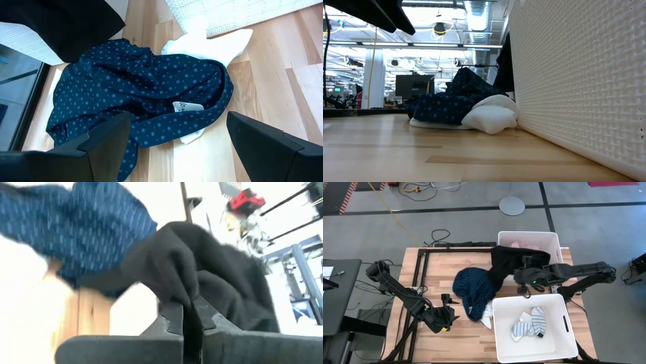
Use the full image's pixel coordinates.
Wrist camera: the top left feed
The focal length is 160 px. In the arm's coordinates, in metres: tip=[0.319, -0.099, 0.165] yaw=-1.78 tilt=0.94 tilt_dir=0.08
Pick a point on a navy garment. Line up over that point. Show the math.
Navy garment: pixel (141, 86)
Spot straight below the gripper: (209, 157)
Offset right in the image ≈ -0.073 m
Offset up in the image ≈ 0.088 m
Image right, in the arm's axes = (cos(yaw), sin(yaw)) = (cos(-1.78), sin(-1.78)) = (-0.208, -0.978)
Image up, in the arm's axes = (-sin(yaw), cos(yaw)) = (0.978, -0.208)
Move = offset right × image right + offset up × image up = -0.073 × (-0.208, -0.978) + 0.088 × (0.978, -0.208) = (0.101, 0.053) m
Goal = tip + move = (0.319, -0.099) + (0.101, 0.053) = (0.420, -0.046) m
Length of the move = √(0.101² + 0.053²) = 0.114 m
Lined up before the move (within 0.02 m)? 0.114 ≥ 0.02, so no
